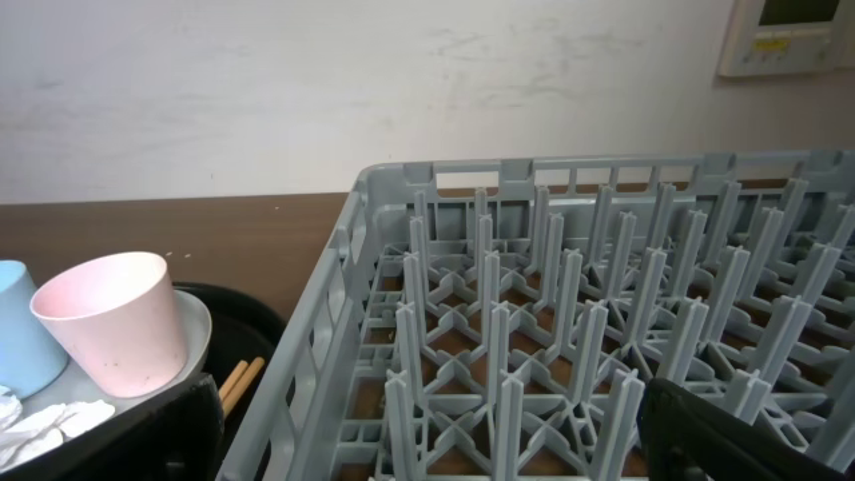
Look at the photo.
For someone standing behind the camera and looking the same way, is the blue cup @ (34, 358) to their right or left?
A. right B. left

B. left

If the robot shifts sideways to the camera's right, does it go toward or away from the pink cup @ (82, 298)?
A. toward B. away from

B. away from

